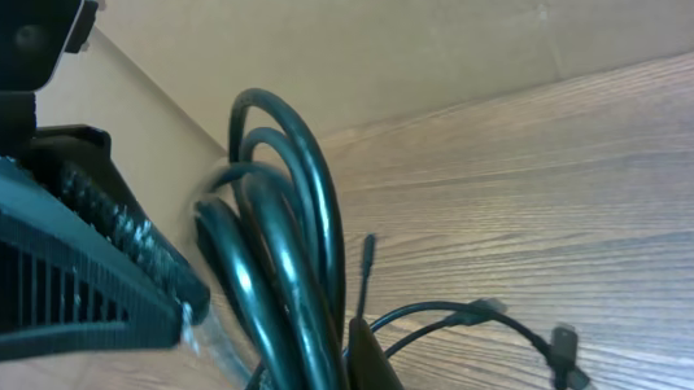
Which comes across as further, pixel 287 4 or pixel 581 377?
pixel 287 4

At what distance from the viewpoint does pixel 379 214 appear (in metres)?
0.656

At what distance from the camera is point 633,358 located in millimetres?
365

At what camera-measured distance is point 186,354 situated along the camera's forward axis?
0.719 meters

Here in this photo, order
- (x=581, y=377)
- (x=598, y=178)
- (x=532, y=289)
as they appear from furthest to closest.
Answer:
(x=598, y=178), (x=532, y=289), (x=581, y=377)

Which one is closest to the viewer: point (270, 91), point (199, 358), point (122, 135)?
point (199, 358)

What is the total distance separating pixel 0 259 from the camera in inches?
4.74

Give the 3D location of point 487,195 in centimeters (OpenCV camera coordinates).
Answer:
(18.5, 0.0, 55.9)

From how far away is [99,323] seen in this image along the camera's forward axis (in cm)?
12.5

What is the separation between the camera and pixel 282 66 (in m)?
0.787

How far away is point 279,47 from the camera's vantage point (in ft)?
2.460

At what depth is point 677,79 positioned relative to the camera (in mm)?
499

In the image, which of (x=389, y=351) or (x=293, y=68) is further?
(x=293, y=68)

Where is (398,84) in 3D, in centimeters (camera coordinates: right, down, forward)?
(8.9, -19.0, 72.3)

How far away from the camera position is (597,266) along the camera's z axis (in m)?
0.427

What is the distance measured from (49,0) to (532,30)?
0.581 meters

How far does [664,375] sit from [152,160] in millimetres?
1043

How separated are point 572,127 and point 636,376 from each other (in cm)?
30.8

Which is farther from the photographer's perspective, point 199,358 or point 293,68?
point 293,68

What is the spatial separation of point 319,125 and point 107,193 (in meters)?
0.762

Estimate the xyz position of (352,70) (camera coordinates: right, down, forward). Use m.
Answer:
(0.009, -0.219, 0.736)

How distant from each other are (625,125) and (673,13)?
13.9cm

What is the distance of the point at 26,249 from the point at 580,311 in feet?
1.450
